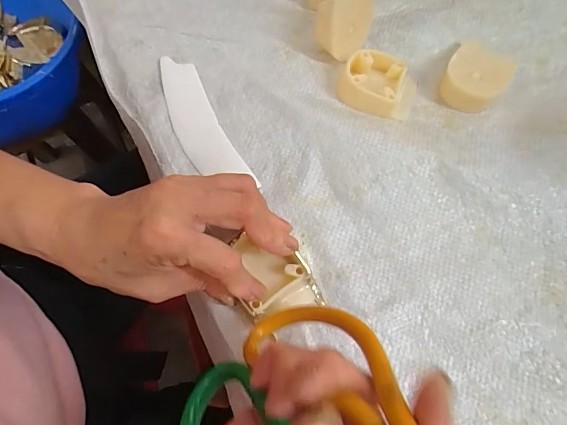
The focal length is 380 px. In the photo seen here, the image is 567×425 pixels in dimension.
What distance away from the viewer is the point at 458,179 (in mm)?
276

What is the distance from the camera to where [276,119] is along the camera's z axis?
299 mm

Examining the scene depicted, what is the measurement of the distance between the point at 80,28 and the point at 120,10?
14.7 cm

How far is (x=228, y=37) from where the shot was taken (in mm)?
330

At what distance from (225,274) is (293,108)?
6.24 inches

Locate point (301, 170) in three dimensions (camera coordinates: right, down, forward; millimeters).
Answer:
(14, -32, 283)

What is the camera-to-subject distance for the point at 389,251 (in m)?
0.263

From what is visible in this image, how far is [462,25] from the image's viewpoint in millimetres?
334

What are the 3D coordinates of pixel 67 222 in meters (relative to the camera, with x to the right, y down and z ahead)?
(-0.122, 0.006, 0.212)

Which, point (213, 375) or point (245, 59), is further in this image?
point (245, 59)

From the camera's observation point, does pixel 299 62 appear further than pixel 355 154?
Yes

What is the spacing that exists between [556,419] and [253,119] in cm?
28.2

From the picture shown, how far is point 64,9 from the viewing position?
71.4 cm

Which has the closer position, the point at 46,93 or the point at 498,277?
the point at 498,277

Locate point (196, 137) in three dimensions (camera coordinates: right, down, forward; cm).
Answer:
(-6.7, -5.8, 29.1)

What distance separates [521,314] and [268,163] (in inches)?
7.95

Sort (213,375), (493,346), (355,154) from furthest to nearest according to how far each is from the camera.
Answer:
(355,154) > (493,346) > (213,375)

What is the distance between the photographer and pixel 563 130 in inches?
11.39

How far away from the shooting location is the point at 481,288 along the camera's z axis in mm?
251

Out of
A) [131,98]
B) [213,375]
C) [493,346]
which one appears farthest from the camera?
[131,98]

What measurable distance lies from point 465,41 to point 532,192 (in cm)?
14.6

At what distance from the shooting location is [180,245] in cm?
18.6

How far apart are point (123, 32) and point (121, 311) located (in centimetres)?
30.1
